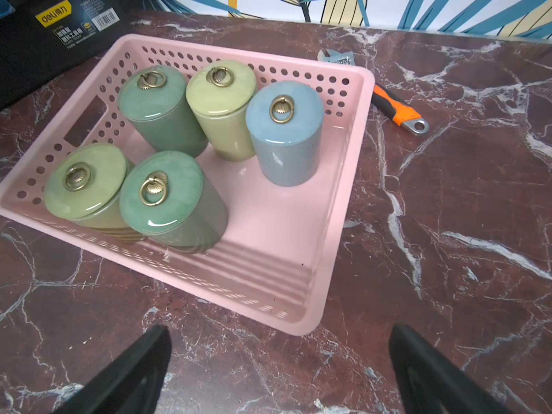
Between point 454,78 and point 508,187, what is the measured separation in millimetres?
170

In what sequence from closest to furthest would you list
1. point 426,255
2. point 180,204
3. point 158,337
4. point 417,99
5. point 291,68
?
1. point 158,337
2. point 180,204
3. point 426,255
4. point 291,68
5. point 417,99

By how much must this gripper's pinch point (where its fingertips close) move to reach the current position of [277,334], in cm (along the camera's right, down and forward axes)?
(0.0, 7.2, 14.5)

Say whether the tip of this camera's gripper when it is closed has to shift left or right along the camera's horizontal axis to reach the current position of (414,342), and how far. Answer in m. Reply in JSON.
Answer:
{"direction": "right", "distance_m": 0.047}

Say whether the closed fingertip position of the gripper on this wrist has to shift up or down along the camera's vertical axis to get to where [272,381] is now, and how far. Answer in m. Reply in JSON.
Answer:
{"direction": "down", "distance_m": 0.107}

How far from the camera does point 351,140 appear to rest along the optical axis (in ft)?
0.72

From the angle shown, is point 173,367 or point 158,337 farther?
point 173,367

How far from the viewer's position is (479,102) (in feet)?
1.04

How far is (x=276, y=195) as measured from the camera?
0.969 feet

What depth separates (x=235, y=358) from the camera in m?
0.24

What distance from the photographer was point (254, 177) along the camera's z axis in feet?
1.02

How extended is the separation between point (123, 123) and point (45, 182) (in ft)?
0.40

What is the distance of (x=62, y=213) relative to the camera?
213 mm

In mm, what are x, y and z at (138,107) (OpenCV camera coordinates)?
(-151, -102, 255)

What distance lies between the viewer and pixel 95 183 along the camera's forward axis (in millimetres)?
216

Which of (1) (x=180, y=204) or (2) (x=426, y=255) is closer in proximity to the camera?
(1) (x=180, y=204)

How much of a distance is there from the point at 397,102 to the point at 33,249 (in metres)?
0.52

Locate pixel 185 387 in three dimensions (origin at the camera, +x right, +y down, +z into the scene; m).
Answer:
(-0.089, 0.166, 0.232)

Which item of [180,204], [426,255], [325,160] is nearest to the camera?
[180,204]

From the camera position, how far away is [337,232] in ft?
0.61

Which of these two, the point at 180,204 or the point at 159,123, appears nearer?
the point at 180,204

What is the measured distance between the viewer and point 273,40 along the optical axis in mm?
413

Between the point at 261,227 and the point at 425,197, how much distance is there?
200 millimetres

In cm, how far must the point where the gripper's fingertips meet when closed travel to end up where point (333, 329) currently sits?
16.5

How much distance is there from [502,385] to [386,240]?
14.7cm

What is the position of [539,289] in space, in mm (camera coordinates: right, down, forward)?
(263, 76, 230)

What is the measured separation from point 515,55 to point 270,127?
0.41m
